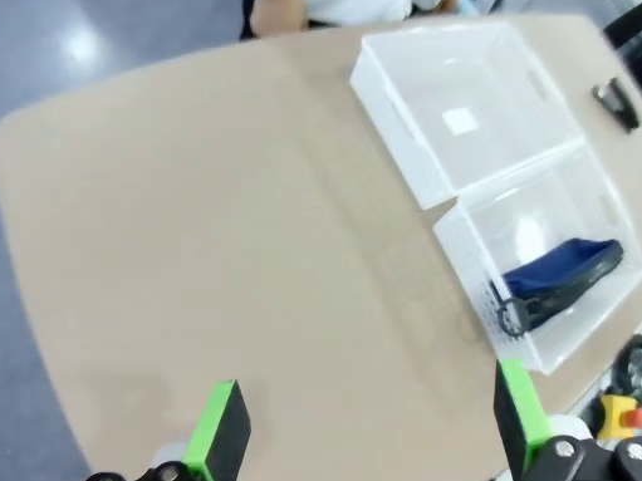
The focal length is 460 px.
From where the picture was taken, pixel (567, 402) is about 51.4 cm away.
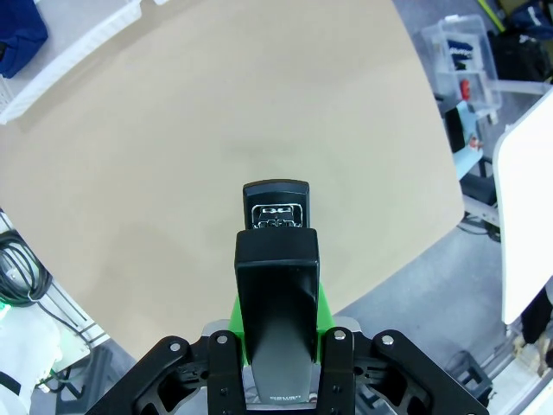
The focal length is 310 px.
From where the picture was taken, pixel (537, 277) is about 67.3 cm away.
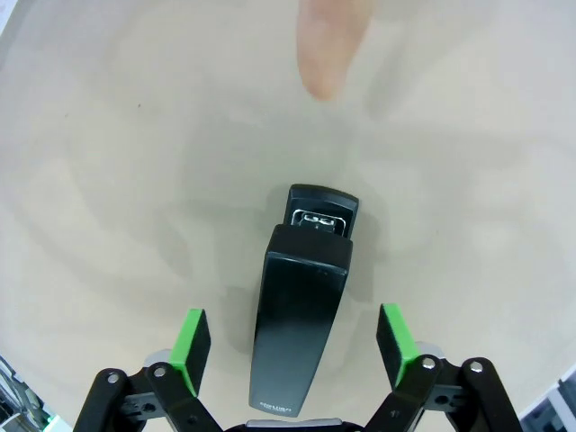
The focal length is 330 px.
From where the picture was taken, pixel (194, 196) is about 16.2 cm away.
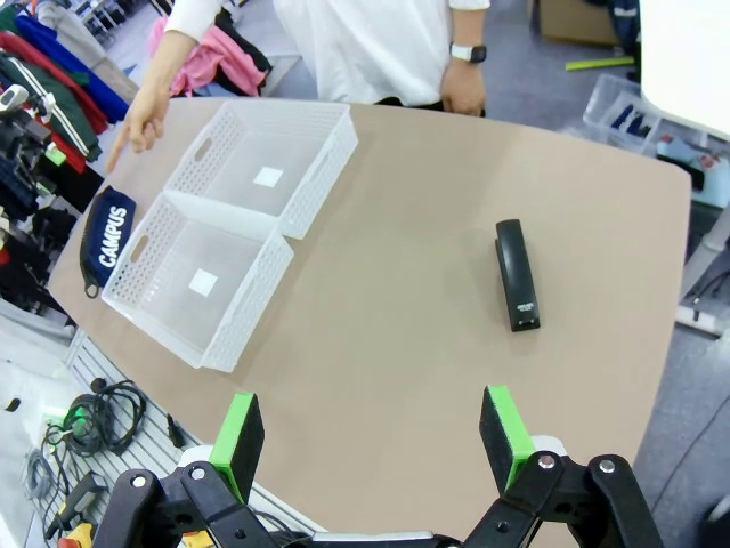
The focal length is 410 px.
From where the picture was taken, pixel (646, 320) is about 39.0 cm away.
